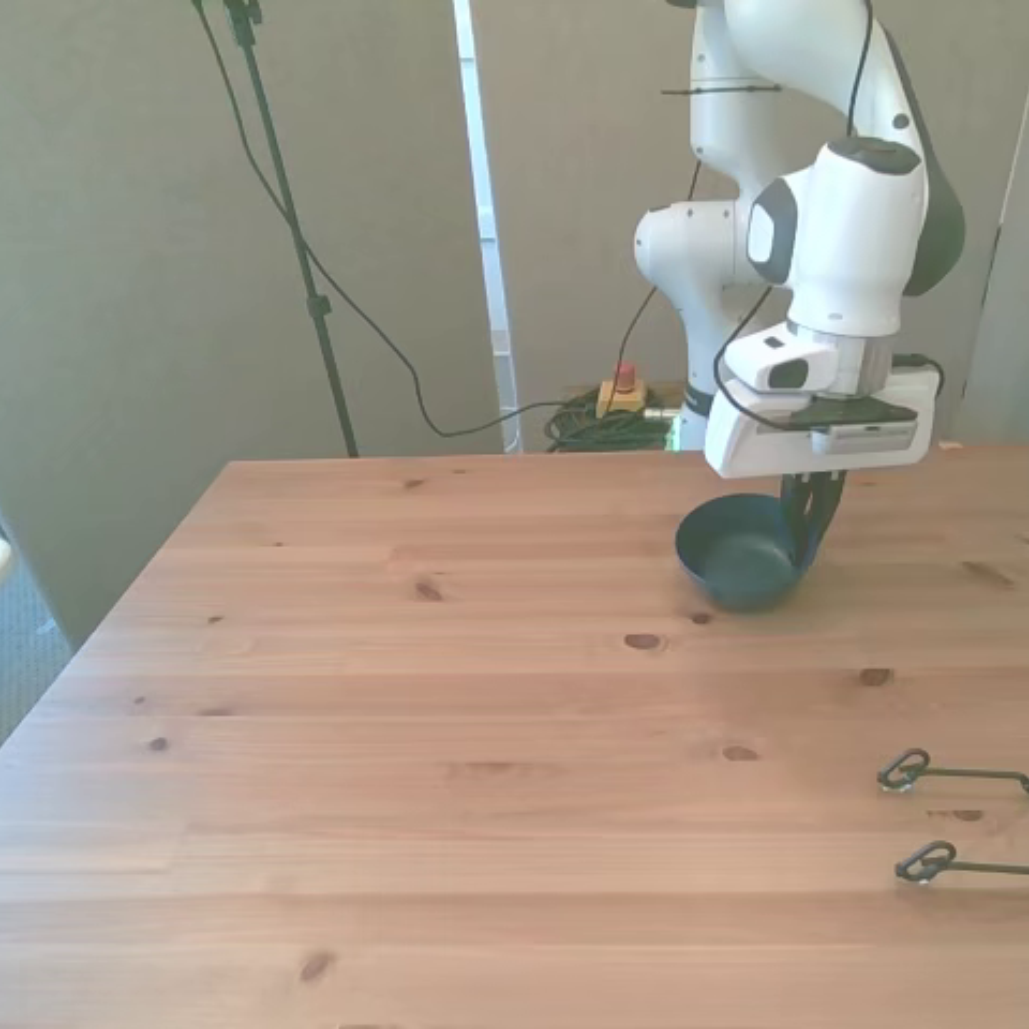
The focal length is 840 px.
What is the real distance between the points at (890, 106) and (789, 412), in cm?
29.2
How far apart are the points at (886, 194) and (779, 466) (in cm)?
21.9
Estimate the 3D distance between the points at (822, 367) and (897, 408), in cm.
10.3
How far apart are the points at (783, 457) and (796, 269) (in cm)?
14.8
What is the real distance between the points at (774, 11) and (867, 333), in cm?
31.3
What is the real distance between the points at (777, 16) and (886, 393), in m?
0.340
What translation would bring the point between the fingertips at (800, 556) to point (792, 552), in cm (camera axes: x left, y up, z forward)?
0.9, 0.4, -0.6
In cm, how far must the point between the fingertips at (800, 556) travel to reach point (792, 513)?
5.1
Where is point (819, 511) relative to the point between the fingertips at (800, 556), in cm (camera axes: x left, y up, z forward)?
-0.9, 4.1, -3.3
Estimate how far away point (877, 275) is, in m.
0.604
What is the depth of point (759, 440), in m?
0.676
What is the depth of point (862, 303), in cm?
61.7
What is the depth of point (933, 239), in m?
0.683
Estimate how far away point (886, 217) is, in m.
0.586
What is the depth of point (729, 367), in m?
0.668
